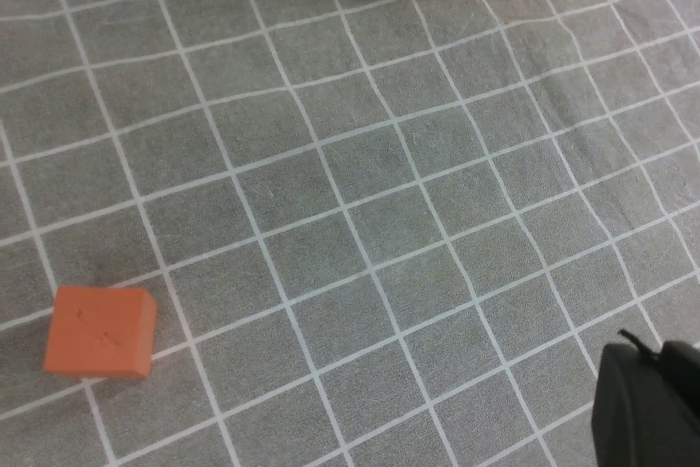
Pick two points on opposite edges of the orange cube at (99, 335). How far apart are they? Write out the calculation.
Real span ≈ 3.8 cm
Edge pixels: (99, 377), (101, 288)
Span in pixels = √((101 - 99)² + (377 - 288)²) = 89 px
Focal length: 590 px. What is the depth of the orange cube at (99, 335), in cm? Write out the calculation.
Depth = focal length × real span / span in pixels = 590 × 3.8 / 89 = 25.2 cm
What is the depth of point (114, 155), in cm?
30.4
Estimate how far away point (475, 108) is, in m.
0.368
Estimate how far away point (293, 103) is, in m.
0.337
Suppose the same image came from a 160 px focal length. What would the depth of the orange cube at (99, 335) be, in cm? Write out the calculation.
Depth = focal length × real span / span in pixels = 160 × 3.8 / 89 = 6.8 cm
